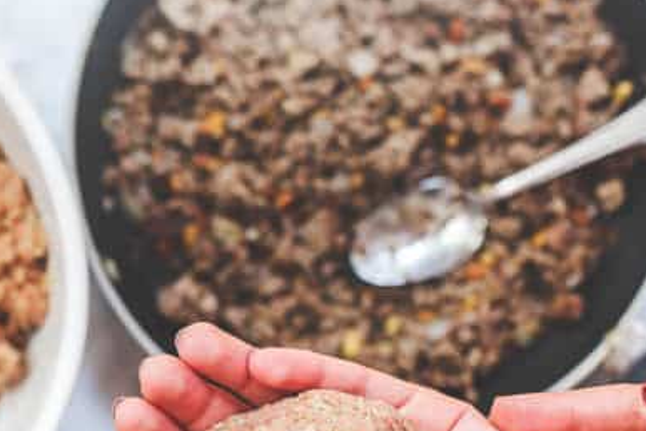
[INFO] the spoon bowl at [419, 234] - width: 1.4 inches
[INFO] physical length of the spoon bowl at [419, 234]: 2.4 inches
